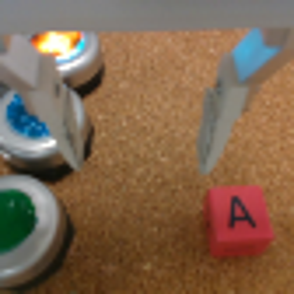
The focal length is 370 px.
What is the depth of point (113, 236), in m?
0.254
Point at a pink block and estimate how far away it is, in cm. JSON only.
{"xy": [236, 218], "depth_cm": 22.7}
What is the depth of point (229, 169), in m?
0.283
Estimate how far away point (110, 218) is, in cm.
26.1
